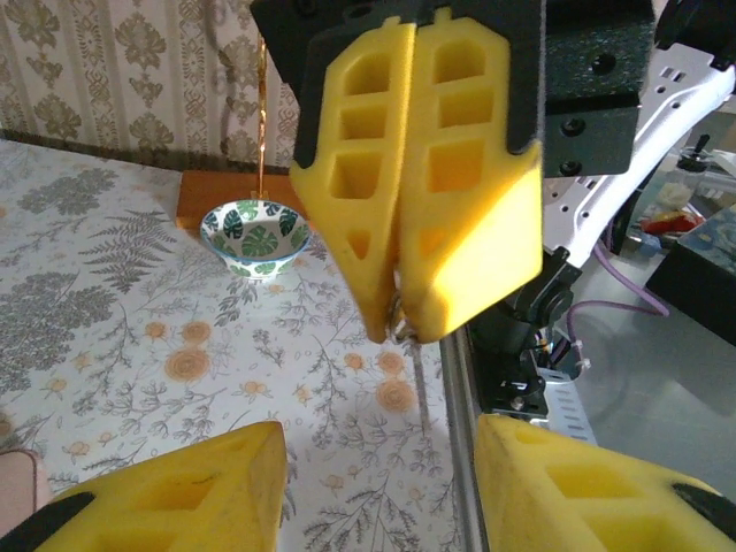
- For this image, determine the depth of the point at [70, 137]. In meters, please. A rough figure will do.
- 0.71 m
- How far is the point at [47, 265] beyond the point at [506, 207] as seen from the camera? In meters, please. A rough figure will do.
- 0.40 m
- Camera-to-point at [473, 343] range? In meters, please. A rough figure will do.
- 0.50 m
